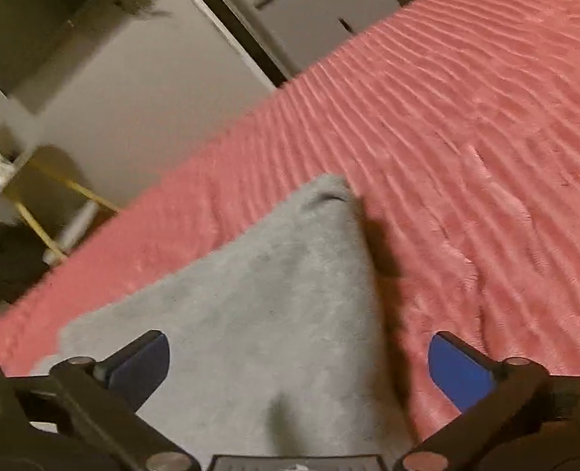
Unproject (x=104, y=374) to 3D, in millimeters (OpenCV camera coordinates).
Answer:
(-43, 32, 90)

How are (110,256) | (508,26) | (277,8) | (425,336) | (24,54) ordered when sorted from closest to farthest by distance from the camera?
1. (425,336)
2. (508,26)
3. (110,256)
4. (277,8)
5. (24,54)

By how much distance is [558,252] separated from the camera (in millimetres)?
177

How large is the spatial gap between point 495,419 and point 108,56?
2085 mm

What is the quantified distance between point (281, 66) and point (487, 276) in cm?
156.0

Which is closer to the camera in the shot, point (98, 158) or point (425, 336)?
point (425, 336)

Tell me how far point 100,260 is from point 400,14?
0.535 meters

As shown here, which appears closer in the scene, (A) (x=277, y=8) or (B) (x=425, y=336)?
(B) (x=425, y=336)

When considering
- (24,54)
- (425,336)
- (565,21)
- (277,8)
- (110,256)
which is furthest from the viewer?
(24,54)

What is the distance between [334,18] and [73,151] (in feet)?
4.769

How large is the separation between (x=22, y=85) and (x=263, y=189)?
6.576ft

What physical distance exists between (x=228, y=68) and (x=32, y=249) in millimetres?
1330

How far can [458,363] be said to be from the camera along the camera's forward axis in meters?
0.105

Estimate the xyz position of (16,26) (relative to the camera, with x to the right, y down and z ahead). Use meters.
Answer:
(-1.238, -0.933, 1.504)

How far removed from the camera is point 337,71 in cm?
49.4

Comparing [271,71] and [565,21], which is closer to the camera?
[565,21]

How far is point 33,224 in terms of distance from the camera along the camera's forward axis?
1.737m

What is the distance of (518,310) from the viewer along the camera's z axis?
0.567ft

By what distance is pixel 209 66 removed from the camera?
182.9 centimetres

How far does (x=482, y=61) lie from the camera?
317mm

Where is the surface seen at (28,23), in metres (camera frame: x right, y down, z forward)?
(-1.170, -0.940, 1.509)

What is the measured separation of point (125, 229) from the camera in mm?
592

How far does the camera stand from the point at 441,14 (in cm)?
42.8
